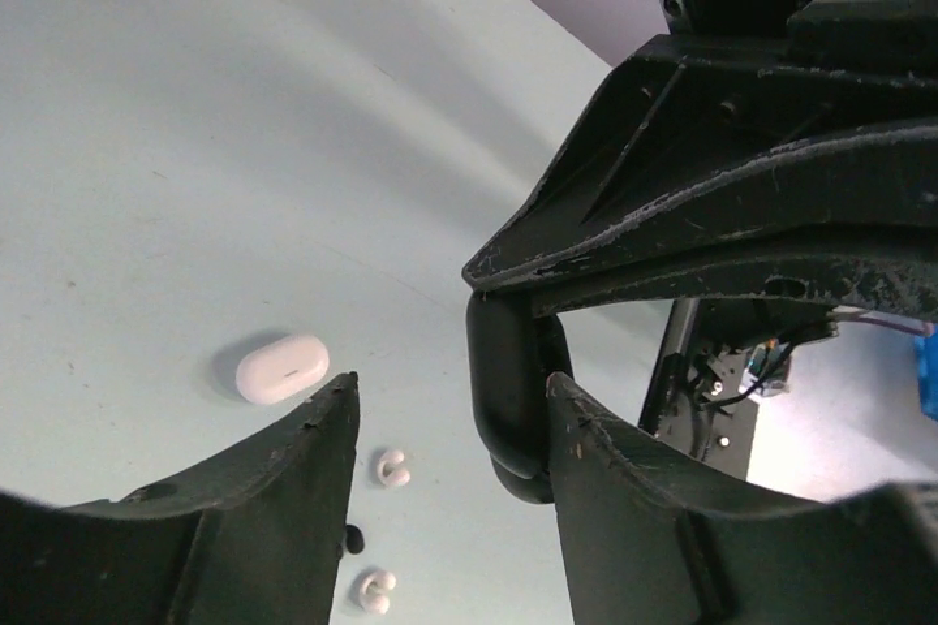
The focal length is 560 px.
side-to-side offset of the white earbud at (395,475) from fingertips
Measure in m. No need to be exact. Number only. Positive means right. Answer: -0.04
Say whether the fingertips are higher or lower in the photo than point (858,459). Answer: higher
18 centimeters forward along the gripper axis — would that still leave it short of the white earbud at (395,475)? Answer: no
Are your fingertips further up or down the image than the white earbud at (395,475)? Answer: up
